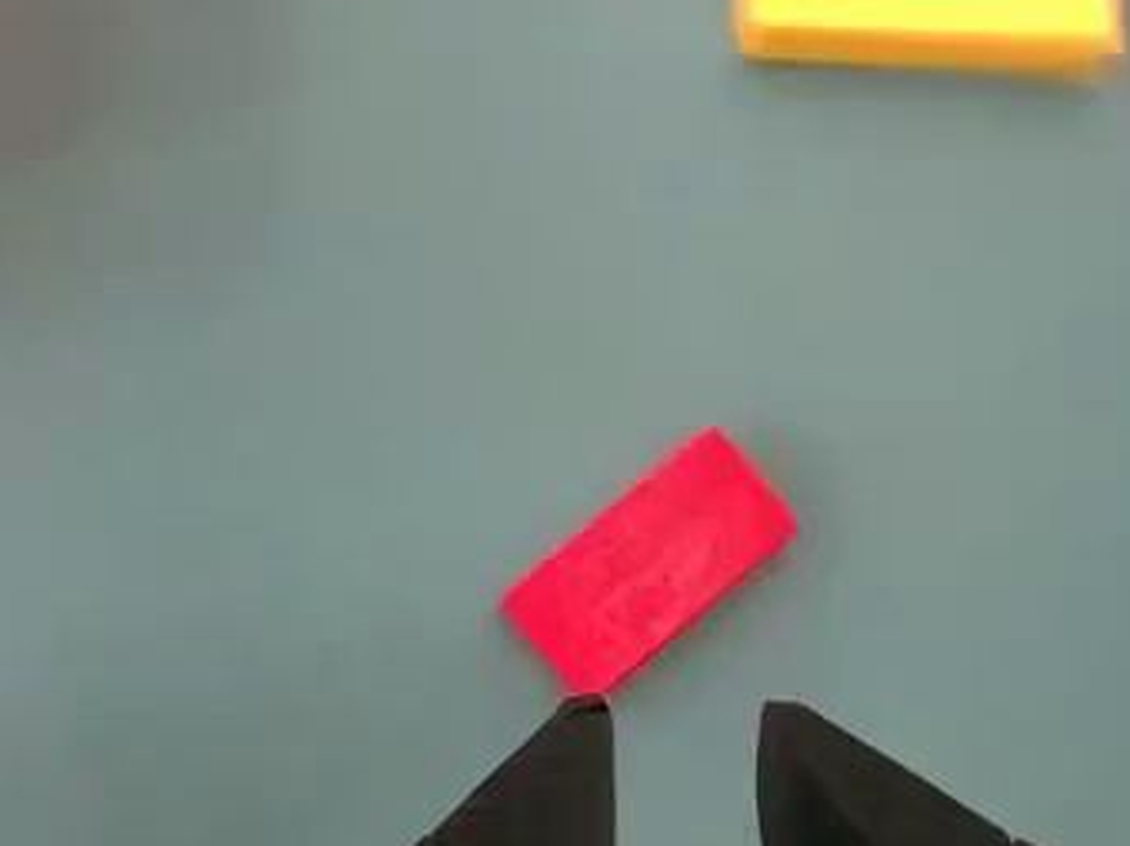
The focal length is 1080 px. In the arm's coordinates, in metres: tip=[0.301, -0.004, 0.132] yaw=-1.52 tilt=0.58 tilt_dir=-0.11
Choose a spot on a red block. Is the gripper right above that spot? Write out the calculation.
Red block: pixel (651, 561)
Spot straight below the gripper: (579, 773)
Error right in the picture ≈ 0.013 m
Error up in the picture ≈ 0.044 m
Picture right, in the arm's axes = (cos(yaw), sin(yaw)) = (cos(-1.52), sin(-1.52)) = (0.051, -0.999)
Picture up, in the arm's axes = (-sin(yaw), cos(yaw)) = (0.999, 0.051)
Move = error right × picture right + error up × picture up = 0.013 × (0.051, -0.999) + 0.044 × (0.999, 0.051) = (0.045, -0.011) m
Goal = tip + move = (0.301, -0.004) + (0.045, -0.011) = (0.346, -0.015) m
Distance to move = √(0.045² + (-0.011)²) = 0.046 m
Lined up (within 0.02 m)? 0.046 ≥ 0.02, so no
